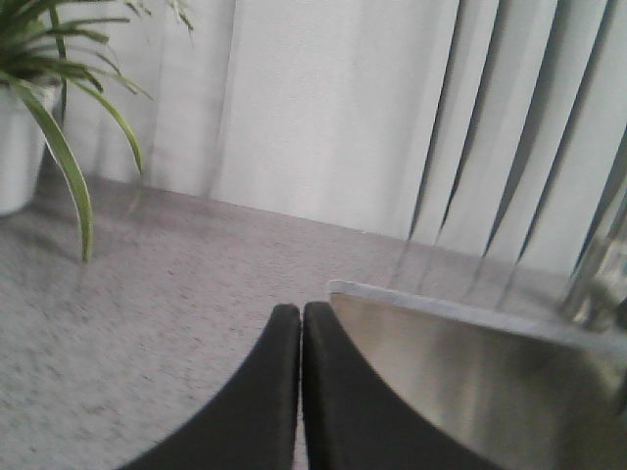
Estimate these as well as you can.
<question>Is the potted plant near <29, 107> within a radius of 50cm around the gripper fingertips? Write 1 for yes and 0 for no.</question>
<answer>1</answer>
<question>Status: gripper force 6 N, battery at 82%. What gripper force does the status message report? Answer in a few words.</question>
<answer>6 N</answer>
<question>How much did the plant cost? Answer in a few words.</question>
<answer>Can't tell from the photo.</answer>
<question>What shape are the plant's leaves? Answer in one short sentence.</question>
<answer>The leaves are long, narrow and curved.</answer>
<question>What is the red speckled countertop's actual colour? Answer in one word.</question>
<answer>Grey</answer>
